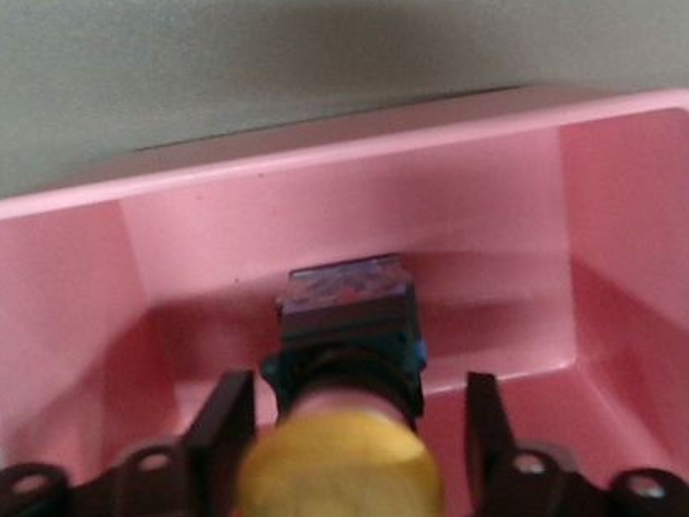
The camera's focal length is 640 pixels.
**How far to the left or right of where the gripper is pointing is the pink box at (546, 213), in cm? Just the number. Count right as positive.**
5.4

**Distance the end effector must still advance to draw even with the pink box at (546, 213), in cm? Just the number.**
3.7

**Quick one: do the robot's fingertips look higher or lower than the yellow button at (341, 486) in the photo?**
higher

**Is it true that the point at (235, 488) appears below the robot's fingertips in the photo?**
yes

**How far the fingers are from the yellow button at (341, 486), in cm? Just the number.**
5.5

